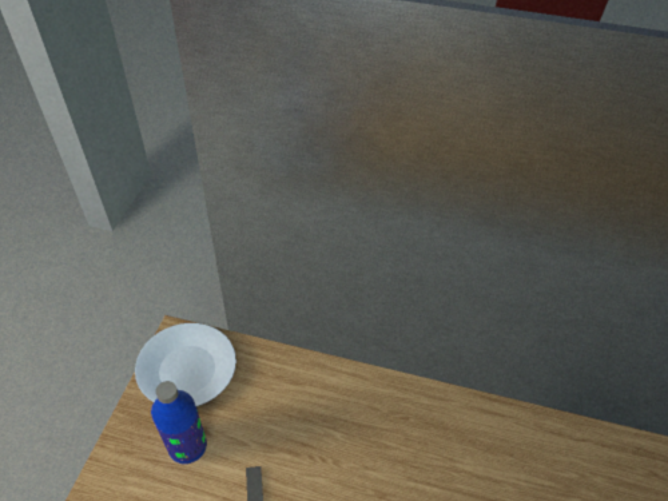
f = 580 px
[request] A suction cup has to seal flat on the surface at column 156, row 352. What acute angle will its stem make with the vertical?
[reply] roughly 29 degrees
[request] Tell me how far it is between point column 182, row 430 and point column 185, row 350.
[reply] roughly 0.25m
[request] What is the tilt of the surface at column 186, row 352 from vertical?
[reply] roughly 88 degrees
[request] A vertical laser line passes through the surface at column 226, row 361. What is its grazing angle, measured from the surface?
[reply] roughly 60 degrees
